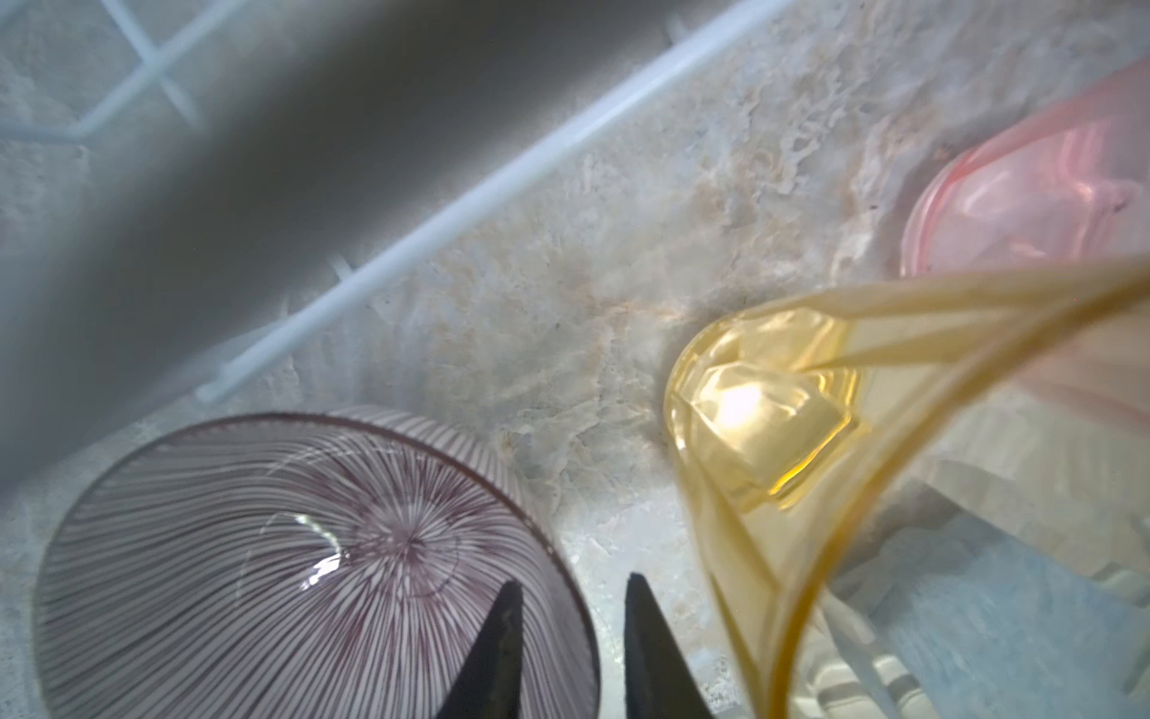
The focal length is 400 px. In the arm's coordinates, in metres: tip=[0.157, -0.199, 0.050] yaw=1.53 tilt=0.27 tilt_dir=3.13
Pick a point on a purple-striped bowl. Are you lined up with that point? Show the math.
Purple-striped bowl: pixel (329, 627)
Where the gripper would land: (563, 502)
Gap right in the image ≈ -0.075 m
Gap up in the image ≈ -0.033 m
Image right, in the arm's axes = (cos(yaw), sin(yaw)) = (cos(1.53), sin(1.53)) = (0.041, 0.999)
Image up, in the arm's axes = (-sin(yaw), cos(yaw)) = (-0.999, 0.041)
Move = gap right × image right + gap up × image up = -0.075 × (0.041, 0.999) + (-0.033) × (-0.999, 0.041) = (0.030, -0.076) m
Target = tip + move = (0.157, -0.199) + (0.030, -0.076) = (0.187, -0.275) m
Distance to move = √(0.030² + (-0.076)²) = 0.082 m
Lined up (within 0.02 m)? 0.082 ≥ 0.02, so no
